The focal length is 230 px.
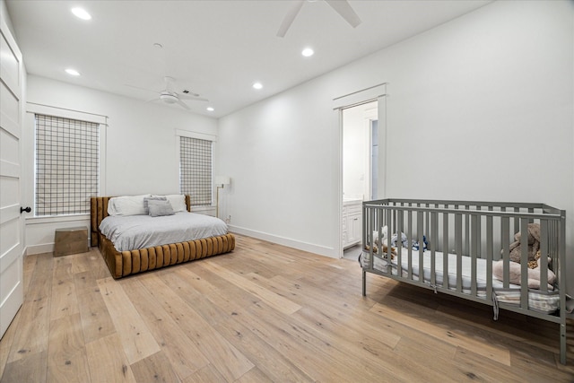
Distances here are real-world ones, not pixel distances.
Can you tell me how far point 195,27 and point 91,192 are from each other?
3675 mm

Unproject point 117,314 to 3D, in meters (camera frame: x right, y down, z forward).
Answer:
(-1.51, 1.09, 2.06)

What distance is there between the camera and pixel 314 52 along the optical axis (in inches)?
124

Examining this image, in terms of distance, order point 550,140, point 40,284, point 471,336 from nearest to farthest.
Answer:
point 471,336, point 550,140, point 40,284

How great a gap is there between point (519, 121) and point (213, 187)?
5.77 m

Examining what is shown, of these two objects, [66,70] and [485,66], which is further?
[66,70]

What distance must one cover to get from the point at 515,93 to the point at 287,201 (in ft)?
10.7

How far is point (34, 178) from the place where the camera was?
150 inches

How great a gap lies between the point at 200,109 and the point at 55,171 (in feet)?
9.55

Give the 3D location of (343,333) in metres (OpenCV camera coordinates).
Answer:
(0.43, 1.10, 1.79)

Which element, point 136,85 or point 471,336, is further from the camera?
point 136,85

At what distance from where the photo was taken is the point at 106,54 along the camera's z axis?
10.5 feet

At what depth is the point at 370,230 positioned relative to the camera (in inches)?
93.4

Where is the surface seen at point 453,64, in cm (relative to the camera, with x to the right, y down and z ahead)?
(183, -140, 254)

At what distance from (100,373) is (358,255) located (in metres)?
3.34

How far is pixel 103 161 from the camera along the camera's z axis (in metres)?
4.44

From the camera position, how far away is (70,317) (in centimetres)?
202

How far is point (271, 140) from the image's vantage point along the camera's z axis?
15.2 feet

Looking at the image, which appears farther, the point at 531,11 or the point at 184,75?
the point at 184,75

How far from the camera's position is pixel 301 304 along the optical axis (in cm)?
223

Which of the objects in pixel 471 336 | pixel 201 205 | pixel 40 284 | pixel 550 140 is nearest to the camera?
pixel 471 336

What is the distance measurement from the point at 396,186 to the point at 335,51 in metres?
1.97

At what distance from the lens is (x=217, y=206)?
5816 millimetres
